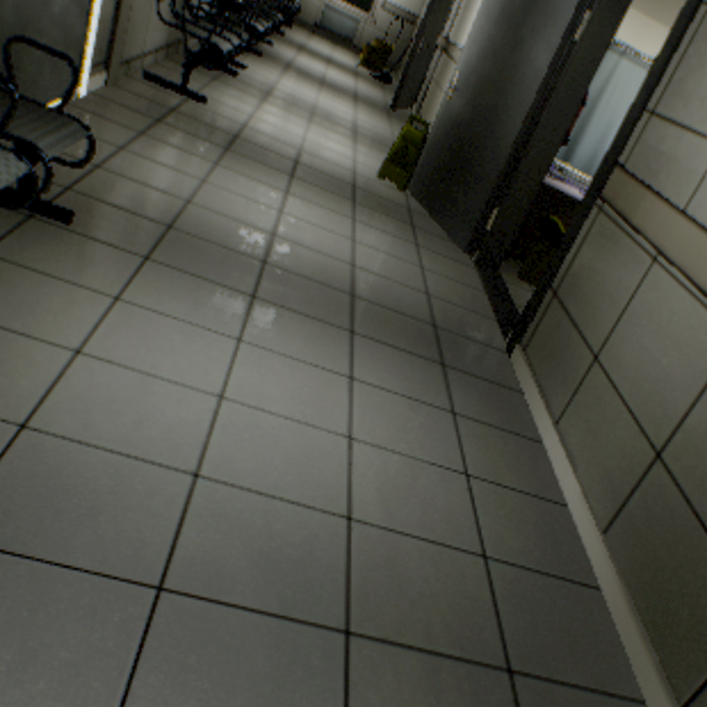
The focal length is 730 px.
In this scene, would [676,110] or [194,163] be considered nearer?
[676,110]

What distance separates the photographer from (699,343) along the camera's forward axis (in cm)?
252

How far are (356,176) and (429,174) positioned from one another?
2.15 ft

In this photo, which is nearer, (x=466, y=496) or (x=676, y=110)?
(x=466, y=496)

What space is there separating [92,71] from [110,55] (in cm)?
33

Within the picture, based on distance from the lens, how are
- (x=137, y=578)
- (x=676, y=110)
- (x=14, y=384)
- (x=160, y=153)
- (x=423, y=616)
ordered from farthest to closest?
(x=160, y=153) → (x=676, y=110) → (x=14, y=384) → (x=423, y=616) → (x=137, y=578)

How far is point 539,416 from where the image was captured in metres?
3.56

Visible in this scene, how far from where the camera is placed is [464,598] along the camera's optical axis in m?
2.20

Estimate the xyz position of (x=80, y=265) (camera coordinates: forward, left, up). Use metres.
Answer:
(3.27, 1.11, 0.33)

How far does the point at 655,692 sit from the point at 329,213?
408 centimetres

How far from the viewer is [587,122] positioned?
7748 millimetres

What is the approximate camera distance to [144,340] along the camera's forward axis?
2908mm

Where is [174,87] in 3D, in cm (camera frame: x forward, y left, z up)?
(679, 147, 218)

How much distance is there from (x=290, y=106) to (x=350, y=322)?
531 centimetres

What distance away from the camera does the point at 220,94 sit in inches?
295

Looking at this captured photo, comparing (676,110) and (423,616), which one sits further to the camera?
(676,110)

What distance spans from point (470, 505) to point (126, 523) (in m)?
1.27

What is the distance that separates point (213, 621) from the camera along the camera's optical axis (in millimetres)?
1798

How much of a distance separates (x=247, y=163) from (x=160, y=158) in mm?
866

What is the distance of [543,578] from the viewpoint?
2.44 meters

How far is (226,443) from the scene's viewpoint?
2.50m

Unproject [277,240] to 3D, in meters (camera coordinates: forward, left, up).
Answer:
(4.49, 0.42, 0.62)

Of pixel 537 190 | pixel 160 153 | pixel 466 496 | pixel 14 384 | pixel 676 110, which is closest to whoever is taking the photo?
pixel 14 384
